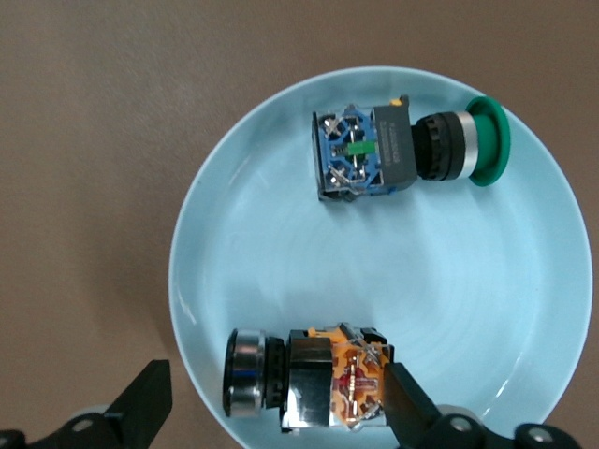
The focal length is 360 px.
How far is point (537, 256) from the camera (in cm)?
17.1
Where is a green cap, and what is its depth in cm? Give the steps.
Pixel: (488, 112)
Opposite edges: (487, 96), (491, 184)
Size in the image = √((491 - 487)² + (184 - 96)²) = 88 px
Actual size ≈ 3.6 cm
Depth = focal length · actual size / size in the image = 360 · 3.6 / 88 = 14.7 cm
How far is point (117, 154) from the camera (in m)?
0.169
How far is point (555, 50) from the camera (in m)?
0.182
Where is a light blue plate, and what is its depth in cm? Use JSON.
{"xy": [471, 275], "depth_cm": 17.3}
